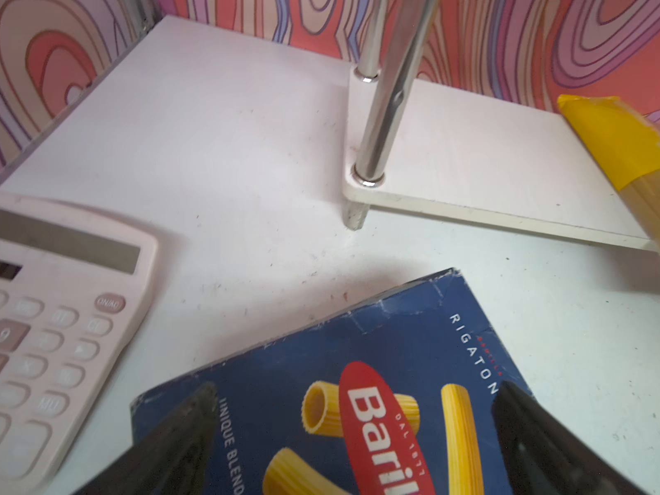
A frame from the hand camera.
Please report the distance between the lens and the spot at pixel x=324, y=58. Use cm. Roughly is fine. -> Maybe 47 cm.
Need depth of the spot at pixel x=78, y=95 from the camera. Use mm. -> About 399 mm from the camera.
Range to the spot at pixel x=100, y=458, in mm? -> The depth is 179 mm.
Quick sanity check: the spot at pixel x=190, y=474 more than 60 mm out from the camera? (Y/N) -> Y
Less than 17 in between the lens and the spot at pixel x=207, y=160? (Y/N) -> Y
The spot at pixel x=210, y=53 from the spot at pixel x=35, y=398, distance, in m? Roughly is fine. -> Roughly 0.42 m in a straight line.
